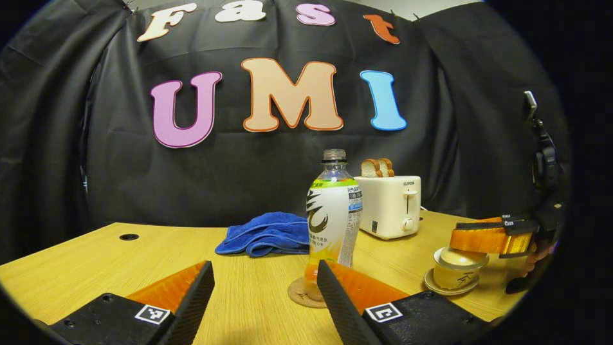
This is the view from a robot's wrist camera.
The depth at the round coaster seen at (300, 296) is 211 mm.
Point (233, 122) and the round coaster seen at (300, 296) sit about 611 mm from each other.
The straight-line distance between point (134, 123) and point (390, 281) is 879 mm.
From the lens, point (233, 122) is about 640 mm away.
The z-distance from the camera to point (134, 123) is 532 mm.
The z-distance from the camera to point (390, 281) is 244 mm.
Point (381, 187) has a depth from the camera of 439 mm.
